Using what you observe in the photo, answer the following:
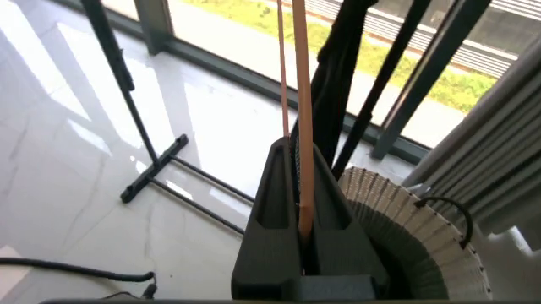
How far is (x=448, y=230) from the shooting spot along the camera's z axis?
95.4 centimetres

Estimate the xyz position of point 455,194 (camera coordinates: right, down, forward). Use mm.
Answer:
(807, 183, 1168)

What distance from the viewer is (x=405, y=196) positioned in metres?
1.03

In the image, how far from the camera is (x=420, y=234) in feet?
3.36

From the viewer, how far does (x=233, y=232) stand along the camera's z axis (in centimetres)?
108.3

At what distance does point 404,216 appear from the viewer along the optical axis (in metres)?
1.05

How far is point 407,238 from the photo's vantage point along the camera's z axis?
3.495 ft

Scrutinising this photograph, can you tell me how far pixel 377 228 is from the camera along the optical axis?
1130 millimetres

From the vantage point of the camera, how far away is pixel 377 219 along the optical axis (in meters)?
1.12

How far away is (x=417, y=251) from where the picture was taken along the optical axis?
1047mm

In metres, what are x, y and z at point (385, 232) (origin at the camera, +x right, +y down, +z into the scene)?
(0.483, 0.330, 1.118)

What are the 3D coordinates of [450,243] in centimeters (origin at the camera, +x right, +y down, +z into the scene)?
(64.4, 32.2, 95.2)
